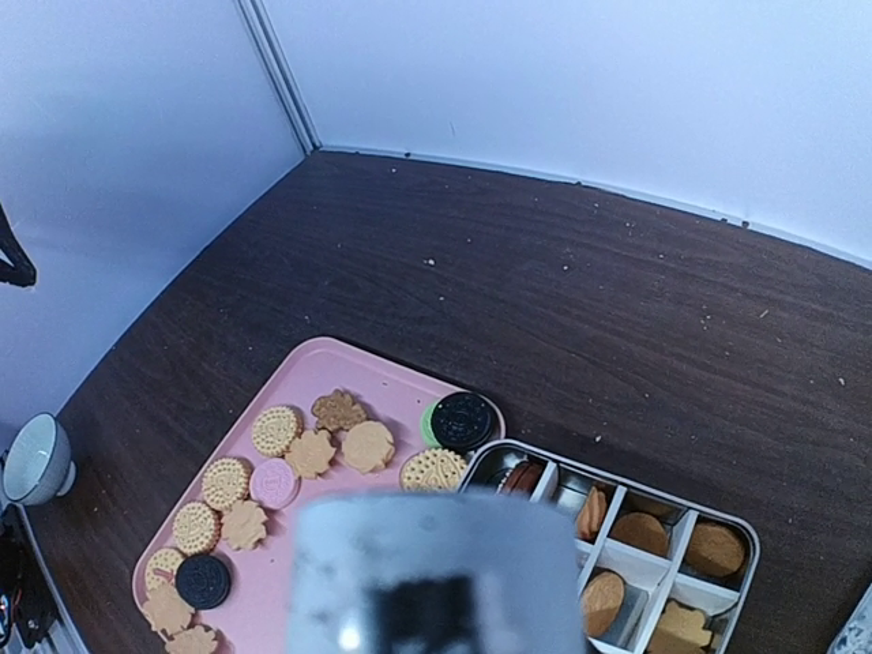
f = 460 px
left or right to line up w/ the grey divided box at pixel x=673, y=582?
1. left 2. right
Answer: 2.
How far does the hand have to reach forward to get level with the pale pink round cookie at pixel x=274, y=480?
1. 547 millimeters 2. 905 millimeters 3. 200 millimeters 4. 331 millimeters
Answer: 3.
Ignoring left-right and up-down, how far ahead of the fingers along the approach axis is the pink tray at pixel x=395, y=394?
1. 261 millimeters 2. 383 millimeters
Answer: 1.
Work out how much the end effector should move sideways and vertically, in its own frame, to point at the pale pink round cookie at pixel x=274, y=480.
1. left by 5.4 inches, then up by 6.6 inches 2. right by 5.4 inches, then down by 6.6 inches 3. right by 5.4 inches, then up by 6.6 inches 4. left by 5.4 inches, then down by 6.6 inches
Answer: 4.
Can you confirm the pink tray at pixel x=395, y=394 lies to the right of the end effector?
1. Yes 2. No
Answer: 2.
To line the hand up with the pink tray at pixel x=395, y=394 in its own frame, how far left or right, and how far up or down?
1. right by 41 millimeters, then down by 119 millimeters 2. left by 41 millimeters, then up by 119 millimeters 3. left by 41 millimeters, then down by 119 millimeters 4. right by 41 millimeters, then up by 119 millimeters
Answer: 3.
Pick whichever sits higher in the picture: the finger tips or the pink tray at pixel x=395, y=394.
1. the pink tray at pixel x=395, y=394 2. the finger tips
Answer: 1.
